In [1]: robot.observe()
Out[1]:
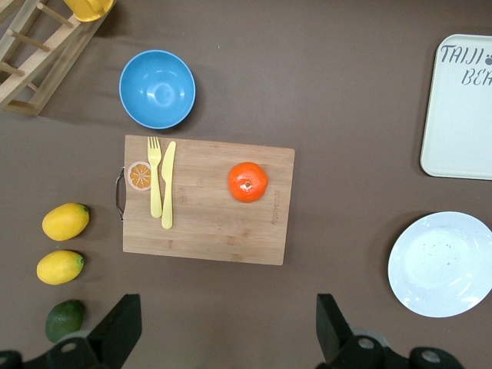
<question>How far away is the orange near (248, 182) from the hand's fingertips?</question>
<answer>My estimate: 37.5 centimetres.</answer>
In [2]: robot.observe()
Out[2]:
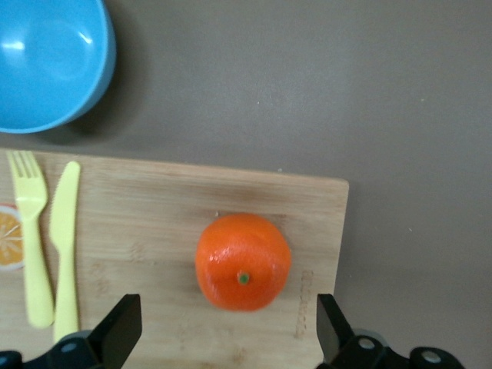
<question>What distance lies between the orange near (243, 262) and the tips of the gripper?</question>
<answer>4.7 centimetres, roughly.</answer>
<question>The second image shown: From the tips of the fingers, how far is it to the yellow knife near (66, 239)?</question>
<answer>It's 17.7 centimetres.</answer>
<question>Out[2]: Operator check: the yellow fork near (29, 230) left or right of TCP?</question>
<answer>My answer: left.</answer>
